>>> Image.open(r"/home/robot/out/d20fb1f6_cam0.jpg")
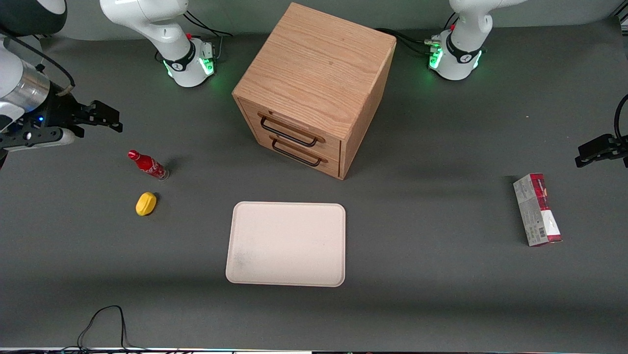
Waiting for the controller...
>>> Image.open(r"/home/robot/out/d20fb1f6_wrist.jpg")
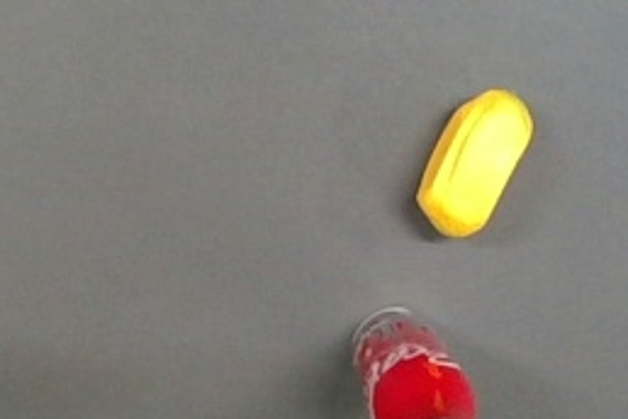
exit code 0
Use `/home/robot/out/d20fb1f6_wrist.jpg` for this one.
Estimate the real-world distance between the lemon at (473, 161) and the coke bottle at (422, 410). Roughly 15.0cm
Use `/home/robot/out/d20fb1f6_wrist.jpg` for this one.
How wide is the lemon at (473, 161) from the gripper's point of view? Roughly 4.6cm
